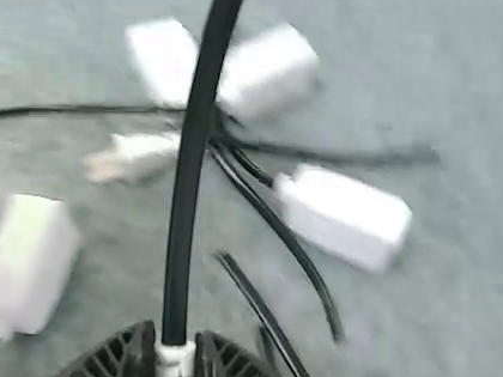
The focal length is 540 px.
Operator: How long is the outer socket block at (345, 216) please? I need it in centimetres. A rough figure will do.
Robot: Maybe 6 centimetres.
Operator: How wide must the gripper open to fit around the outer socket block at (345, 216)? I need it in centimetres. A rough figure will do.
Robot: About 4 centimetres.
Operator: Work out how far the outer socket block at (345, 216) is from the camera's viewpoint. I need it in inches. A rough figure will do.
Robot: 9 inches from the camera.
